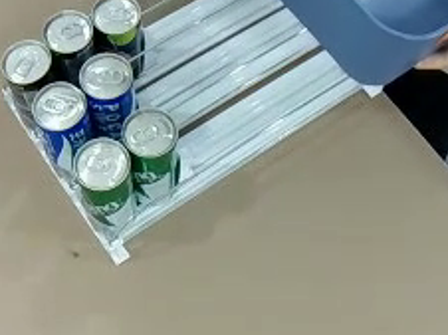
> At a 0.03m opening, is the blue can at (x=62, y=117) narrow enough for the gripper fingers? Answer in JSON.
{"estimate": false}
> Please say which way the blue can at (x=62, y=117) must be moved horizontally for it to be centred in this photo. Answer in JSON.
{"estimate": "right"}
